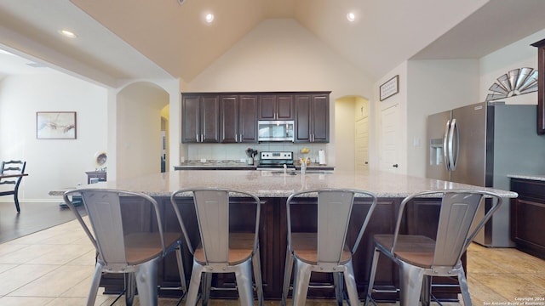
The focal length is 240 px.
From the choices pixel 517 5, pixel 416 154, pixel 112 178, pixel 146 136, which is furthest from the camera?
pixel 146 136

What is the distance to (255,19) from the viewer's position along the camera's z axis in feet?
15.6

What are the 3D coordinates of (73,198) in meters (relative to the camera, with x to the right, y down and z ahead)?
(-4.17, 0.96, 5.01)

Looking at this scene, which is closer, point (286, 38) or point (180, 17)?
point (180, 17)

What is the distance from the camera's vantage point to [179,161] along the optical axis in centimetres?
466

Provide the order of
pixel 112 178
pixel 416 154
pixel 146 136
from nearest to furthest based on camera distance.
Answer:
pixel 416 154 < pixel 112 178 < pixel 146 136

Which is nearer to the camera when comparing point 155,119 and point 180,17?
point 180,17

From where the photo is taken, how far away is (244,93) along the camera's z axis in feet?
15.2

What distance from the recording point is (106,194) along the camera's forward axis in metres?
1.21

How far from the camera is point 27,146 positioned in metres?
5.46

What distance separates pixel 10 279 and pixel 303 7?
17.3 ft

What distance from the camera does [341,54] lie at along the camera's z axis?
4844 mm

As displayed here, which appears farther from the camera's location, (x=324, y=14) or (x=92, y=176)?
(x=92, y=176)

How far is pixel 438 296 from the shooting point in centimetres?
179

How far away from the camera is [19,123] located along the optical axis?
546 centimetres

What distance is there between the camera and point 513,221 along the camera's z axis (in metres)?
2.77

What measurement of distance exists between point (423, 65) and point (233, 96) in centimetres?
323

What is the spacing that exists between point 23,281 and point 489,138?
192 inches

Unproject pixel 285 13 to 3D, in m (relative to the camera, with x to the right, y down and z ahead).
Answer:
(0.26, -2.81, 4.79)

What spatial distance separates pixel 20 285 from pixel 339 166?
225 inches

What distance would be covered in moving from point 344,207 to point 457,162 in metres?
2.73

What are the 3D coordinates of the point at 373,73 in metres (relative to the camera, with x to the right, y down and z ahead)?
(1.97, -1.56, 4.67)

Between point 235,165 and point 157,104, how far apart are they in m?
2.76
